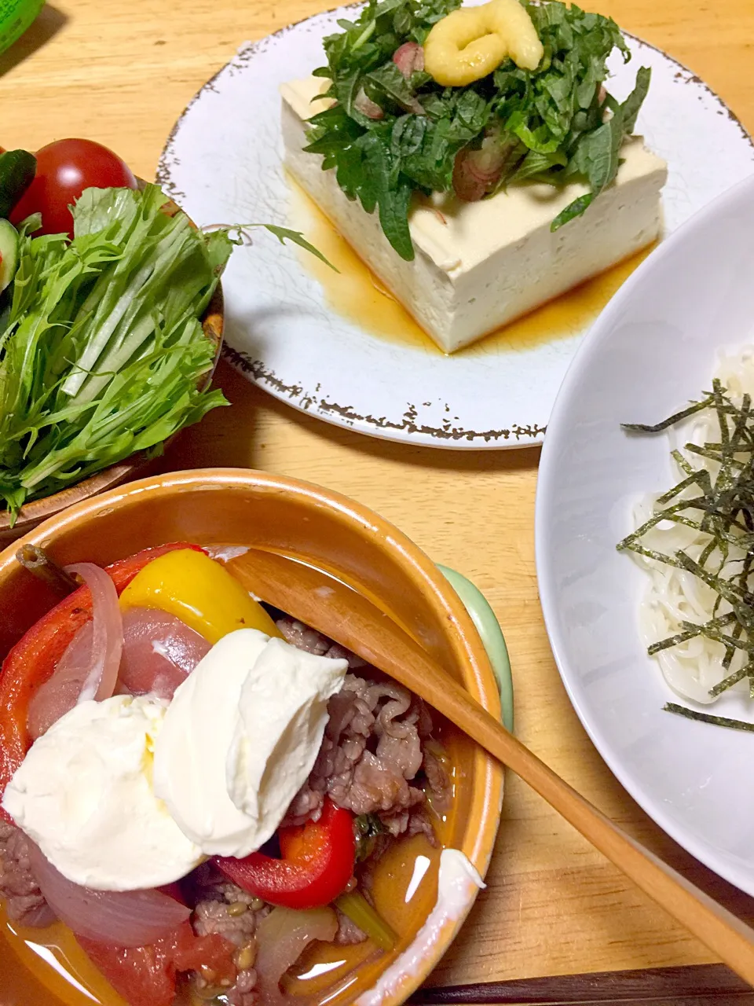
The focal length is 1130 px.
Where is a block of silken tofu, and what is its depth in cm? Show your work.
Pixel: (483, 233)
Edge pixels: (295, 179), (654, 240)
Apparent size = √((654 - 295)² + (240 - 179)²) = 364 px
True size ≈ 12.5 cm
Depth = focal length · true size / apparent size = 1130 · 12.5 / 364 = 38.8 cm
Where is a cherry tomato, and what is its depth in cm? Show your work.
Pixel: (68, 181)
Edge pixels: (11, 222), (111, 152)
Apparent size = √((111 - 11)² + (222 - 152)²) = 122 px
True size ≈ 3.8 cm
Depth = focal length · true size / apparent size = 1130 · 3.8 / 122 = 35.2 cm
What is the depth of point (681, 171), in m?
0.43
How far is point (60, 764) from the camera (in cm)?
25.2
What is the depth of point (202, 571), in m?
0.28
